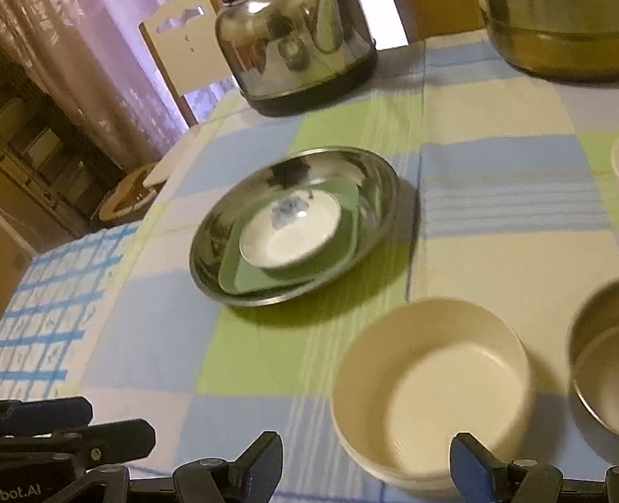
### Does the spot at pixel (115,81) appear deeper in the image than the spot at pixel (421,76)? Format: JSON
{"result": true}

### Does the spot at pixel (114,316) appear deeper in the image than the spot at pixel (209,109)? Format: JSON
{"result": false}

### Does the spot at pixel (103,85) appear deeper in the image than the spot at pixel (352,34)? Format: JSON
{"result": true}

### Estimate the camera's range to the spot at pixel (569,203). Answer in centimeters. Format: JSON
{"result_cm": 34.1}

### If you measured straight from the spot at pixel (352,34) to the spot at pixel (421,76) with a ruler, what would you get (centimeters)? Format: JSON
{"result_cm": 11.5}

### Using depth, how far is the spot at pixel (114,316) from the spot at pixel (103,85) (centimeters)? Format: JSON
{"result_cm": 178.6}

